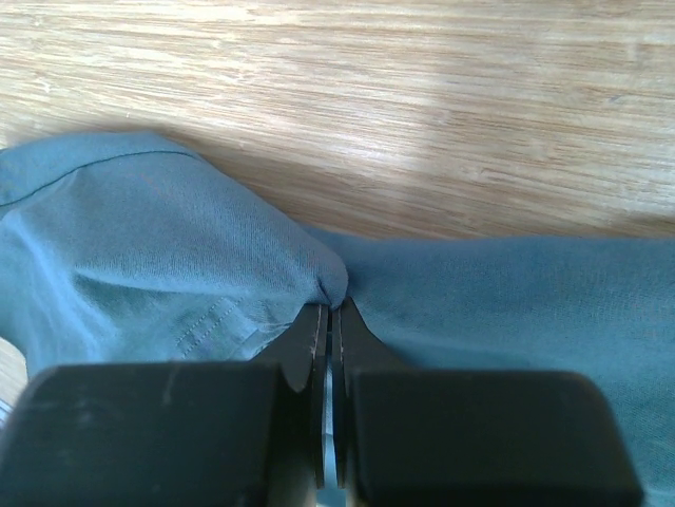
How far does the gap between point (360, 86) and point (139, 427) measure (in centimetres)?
13.8

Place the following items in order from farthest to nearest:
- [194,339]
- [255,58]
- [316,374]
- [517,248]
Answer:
[194,339] → [255,58] → [517,248] → [316,374]

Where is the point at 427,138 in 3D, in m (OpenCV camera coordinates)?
(0.031, -0.039, 0.142)

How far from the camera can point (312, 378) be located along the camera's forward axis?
73mm

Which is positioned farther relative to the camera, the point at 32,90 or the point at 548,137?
the point at 32,90

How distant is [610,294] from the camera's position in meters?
0.125

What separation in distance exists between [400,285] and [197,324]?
100 millimetres

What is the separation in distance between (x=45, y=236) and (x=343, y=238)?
0.151m

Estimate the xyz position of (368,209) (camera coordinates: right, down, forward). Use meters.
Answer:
(0.012, -0.017, 0.163)

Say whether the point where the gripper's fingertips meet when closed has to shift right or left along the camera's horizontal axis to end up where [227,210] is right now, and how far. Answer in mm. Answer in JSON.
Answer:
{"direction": "left", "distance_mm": 43}

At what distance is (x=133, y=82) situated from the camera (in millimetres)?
199

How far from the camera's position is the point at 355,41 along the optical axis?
14.2 cm

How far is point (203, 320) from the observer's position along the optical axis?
193 millimetres

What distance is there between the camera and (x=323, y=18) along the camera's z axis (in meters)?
0.144

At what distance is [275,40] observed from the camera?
15.6cm

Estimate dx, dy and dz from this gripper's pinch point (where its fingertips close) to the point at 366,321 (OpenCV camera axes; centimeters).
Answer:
(1.4, 0.9, 1.3)

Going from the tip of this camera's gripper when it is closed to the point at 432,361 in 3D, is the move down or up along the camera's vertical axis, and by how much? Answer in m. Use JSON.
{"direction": "down", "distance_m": 0.023}

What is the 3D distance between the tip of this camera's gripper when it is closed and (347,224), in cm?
3.7

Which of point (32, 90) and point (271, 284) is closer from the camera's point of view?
point (271, 284)

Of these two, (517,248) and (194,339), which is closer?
(517,248)

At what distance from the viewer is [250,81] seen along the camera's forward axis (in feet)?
0.550

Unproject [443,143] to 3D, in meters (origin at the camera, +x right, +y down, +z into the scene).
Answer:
(0.036, -0.037, 0.140)

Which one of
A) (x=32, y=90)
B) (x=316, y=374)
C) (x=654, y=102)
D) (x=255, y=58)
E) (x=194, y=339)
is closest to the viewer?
(x=316, y=374)

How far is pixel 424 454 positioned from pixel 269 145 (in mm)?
161

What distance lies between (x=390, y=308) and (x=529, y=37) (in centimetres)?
9.9

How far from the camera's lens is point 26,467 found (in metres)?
0.030
